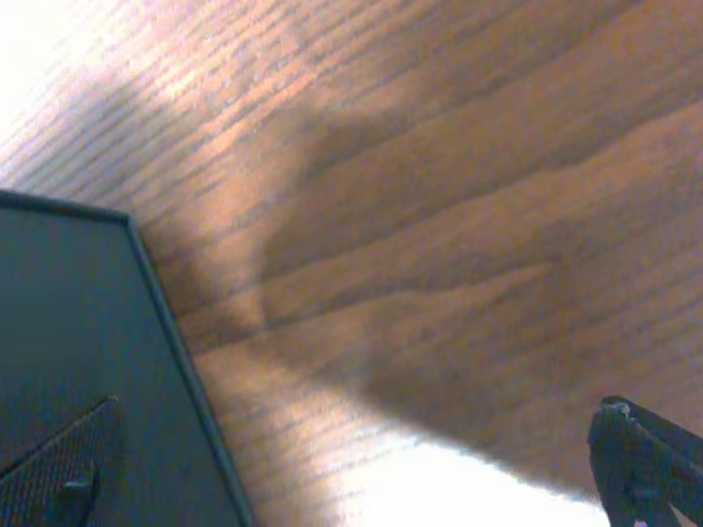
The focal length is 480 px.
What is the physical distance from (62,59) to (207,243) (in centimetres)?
10.6

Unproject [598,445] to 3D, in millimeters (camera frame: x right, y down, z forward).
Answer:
(49, 36, 94)

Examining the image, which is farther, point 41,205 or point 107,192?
point 107,192

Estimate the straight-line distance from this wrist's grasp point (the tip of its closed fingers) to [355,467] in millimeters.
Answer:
42

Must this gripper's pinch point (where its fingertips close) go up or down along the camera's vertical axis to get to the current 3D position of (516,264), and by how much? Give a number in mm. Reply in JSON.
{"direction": "up", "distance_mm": 34}

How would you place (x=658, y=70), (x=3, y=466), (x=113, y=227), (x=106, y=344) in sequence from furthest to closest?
1. (x=113, y=227)
2. (x=106, y=344)
3. (x=658, y=70)
4. (x=3, y=466)

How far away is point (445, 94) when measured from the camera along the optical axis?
0.417 ft

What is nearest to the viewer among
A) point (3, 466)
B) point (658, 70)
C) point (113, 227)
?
point (3, 466)

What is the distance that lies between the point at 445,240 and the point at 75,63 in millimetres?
162

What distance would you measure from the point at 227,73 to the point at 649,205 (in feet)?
0.423

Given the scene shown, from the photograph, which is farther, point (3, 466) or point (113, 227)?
point (113, 227)

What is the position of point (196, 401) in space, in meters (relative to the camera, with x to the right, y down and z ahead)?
(-0.048, 0.043, 0.147)

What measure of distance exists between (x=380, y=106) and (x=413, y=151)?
0.017m

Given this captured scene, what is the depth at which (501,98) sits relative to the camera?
4.77 inches

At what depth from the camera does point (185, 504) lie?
0.410 ft

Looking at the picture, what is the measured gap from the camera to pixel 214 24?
159mm

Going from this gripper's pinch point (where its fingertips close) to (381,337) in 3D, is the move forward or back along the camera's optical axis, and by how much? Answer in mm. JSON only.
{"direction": "forward", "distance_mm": 35}

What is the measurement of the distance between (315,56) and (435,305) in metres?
0.083

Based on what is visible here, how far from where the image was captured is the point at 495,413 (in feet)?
0.387

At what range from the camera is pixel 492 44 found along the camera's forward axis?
0.403 feet

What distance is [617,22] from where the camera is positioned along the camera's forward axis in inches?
4.40

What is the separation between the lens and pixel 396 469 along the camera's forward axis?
12.7 centimetres

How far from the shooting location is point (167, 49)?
16.7cm

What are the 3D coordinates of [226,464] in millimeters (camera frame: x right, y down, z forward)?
(-38, 61, 143)

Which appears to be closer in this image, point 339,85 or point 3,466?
point 3,466

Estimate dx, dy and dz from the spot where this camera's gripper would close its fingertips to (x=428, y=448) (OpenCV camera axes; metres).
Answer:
(0.019, 0.014, 0.029)

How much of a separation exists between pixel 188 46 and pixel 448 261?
4.61 inches
